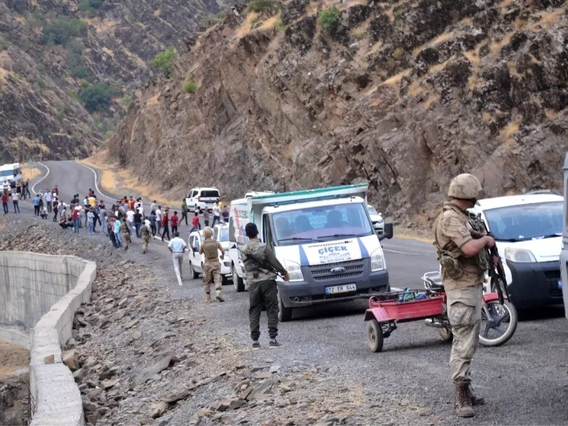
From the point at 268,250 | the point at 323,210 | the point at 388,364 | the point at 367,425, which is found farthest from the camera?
the point at 323,210

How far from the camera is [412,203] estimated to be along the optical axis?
41321 millimetres

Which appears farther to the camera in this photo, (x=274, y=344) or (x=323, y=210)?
(x=323, y=210)

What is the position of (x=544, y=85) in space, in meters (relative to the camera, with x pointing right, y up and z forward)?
(10.49, 5.16, 36.48)

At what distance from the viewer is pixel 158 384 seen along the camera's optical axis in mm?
12872

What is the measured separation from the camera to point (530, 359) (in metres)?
9.51

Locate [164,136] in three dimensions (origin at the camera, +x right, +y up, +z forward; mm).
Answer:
(-10051, 6497, 76298)

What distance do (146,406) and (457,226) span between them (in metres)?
6.26

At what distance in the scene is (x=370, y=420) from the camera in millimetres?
7482

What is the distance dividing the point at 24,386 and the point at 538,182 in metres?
21.6

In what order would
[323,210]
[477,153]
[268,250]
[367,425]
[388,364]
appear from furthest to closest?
[477,153] → [323,210] → [268,250] → [388,364] → [367,425]

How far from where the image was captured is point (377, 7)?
4879 cm

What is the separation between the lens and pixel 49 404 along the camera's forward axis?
1067 cm

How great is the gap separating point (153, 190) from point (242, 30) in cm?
1757

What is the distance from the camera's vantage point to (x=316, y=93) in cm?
5025

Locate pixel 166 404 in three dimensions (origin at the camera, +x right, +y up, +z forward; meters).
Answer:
(-1.43, -2.32, 10.99)

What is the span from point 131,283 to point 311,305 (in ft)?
47.9

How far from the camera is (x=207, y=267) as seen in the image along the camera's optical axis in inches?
744

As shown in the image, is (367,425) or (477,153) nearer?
(367,425)

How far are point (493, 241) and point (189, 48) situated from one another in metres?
71.0

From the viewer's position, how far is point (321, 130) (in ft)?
165

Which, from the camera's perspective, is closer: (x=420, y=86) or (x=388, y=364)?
(x=388, y=364)

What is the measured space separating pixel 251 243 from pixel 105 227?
3810 centimetres
